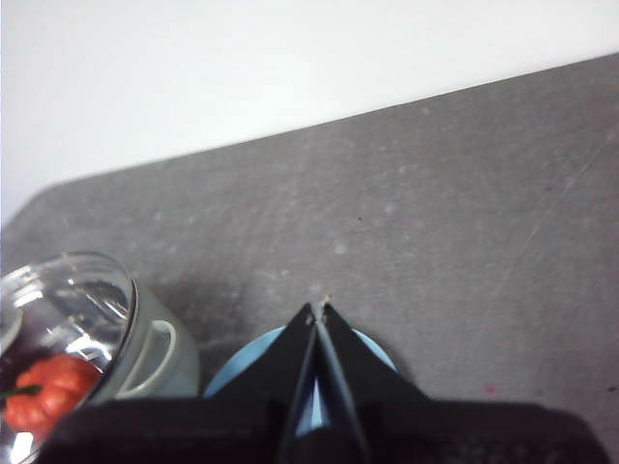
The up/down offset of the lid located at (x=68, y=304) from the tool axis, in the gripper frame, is 6.5 in down.
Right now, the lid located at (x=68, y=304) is 16.4 in from the gripper tips.
